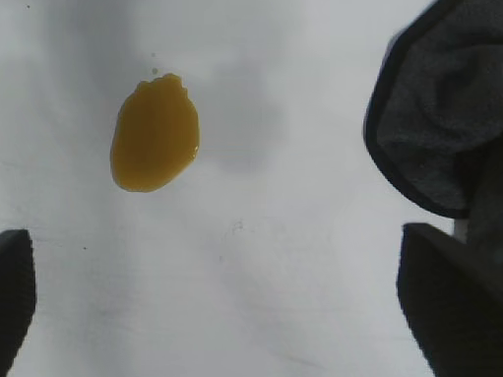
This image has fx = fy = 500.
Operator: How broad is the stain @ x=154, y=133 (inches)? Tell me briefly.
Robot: Side to side, the width of the stain @ x=154, y=133 is about 2.1 in.
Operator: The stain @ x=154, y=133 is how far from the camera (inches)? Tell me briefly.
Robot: The stain @ x=154, y=133 lies at roughly 11.8 in from the camera.
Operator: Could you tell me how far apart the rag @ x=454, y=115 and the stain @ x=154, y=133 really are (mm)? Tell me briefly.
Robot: The vector from the rag @ x=454, y=115 to the stain @ x=154, y=133 has a length of 159 mm.
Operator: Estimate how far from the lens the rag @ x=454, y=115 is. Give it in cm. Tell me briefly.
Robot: The rag @ x=454, y=115 appears at a camera distance of 24.1 cm.
